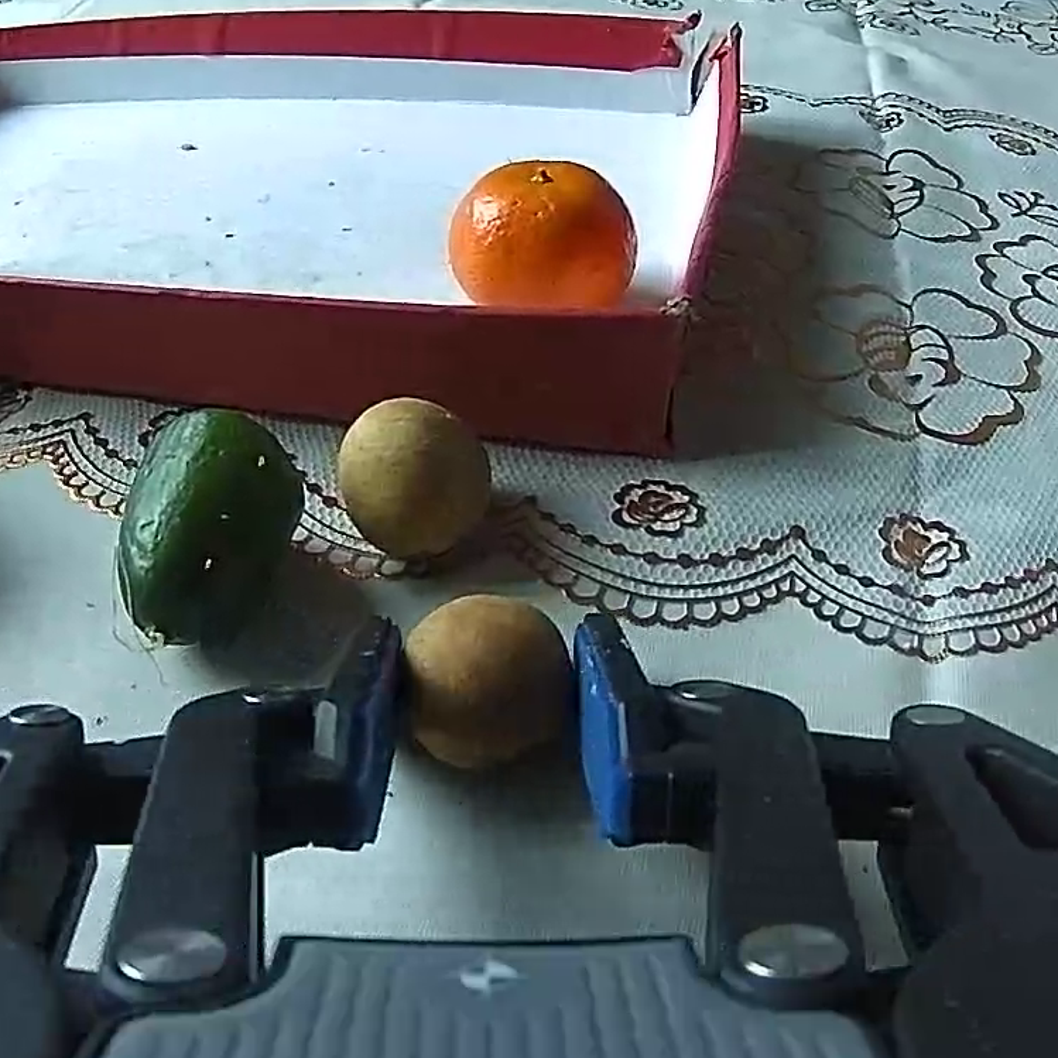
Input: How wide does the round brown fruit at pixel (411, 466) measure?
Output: 29 mm
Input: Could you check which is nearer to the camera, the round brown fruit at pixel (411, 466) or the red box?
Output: the round brown fruit
